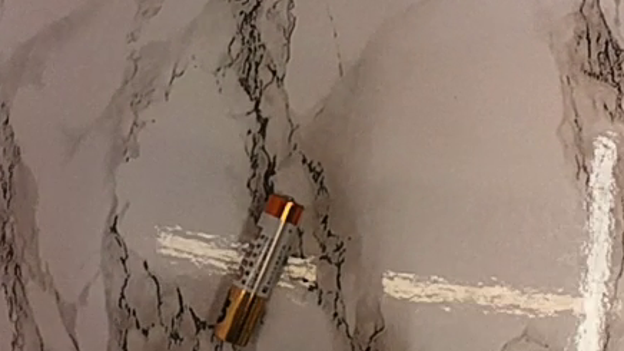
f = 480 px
The gold battery at (266, 254) has a width of ten millimetres.
